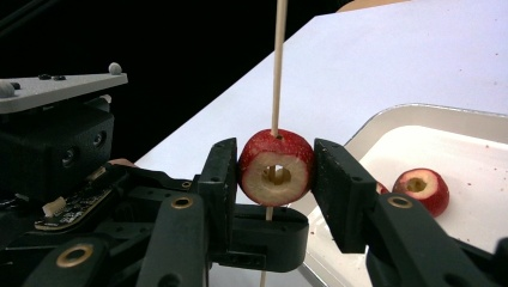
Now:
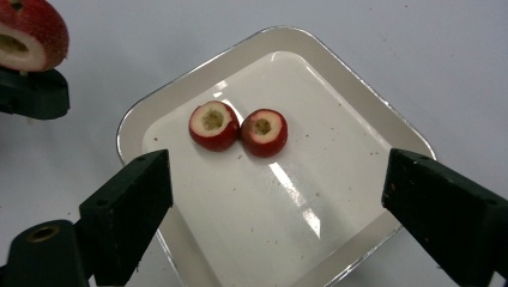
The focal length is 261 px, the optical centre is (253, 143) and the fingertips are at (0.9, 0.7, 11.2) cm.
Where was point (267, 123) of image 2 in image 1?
[419, 181]
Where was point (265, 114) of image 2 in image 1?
[412, 173]
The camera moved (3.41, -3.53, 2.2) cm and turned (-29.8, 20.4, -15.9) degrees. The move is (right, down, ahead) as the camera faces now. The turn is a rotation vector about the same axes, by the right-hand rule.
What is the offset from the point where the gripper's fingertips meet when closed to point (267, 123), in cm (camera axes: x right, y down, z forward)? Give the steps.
Same point in image 1: (419, 181)
Lens distortion: small
Without the rotation = (419, 181) rotated by (29.8, -20.4, 15.9) degrees = (314, 73)
Disparity in y = 73 − 123 = -50 px
Pixels from centre = 73 − 143 = -70 px
Depth = (focal length × move down − pixels from centre × move ahead) / disparity = (261 × (-3.53) − (-70) × 2.2) / (-50) = (-921.33 − (-154)) / (-50) = -767.33 / (-50) = 15.3 cm
Right of the camera = (x − centre x) × depth / focal length = (267 − 253) × 15.3 / 261 = 0.8 cm
Down from the camera = (y − centre y) × depth / focal length = (123 − 143) × 15.3 / 261 = -1.2 cm
Offset = (right, down, depth) − fingertips = (0.8, -1.2, 15.3) − (0.9, 0.7, 11.2) = (-0.1, -1.9, 4.1) cm
Between the fingers? no
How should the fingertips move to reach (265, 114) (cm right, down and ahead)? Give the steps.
Same point in image 1: (412, 173)
Lens distortion: small
Without the rotation = (412, 173) rotated by (29.8, -20.4, 15.9) degrees = (312, 65)
Disparity in y = 65 − 114 = -49 px
Pixels from centre = 65 − 143 = -78 px
Depth = (focal length × move down − pixels from centre × move ahead) / disparity = (261 × (-3.53) − (-78) × 2.2) / (-49) = (-921.33 − (-171.6)) / (-49) = -749.73 / (-49) = 15.3 cm
Right of the camera = (x − centre x) × depth / focal length = (265 − 253) × 15.3 / 261 = 0.7 cm
Down from the camera = (y − centre y) × depth / focal length = (114 − 143) × 15.3 / 261 = -1.7 cm
Offset = (right, down, depth) − fingertips = (0.7, -1.7, 15.3) − (0.9, 0.7, 11.2) = (-0.2, -2.4, 4.1) cm
Between the fingers? no
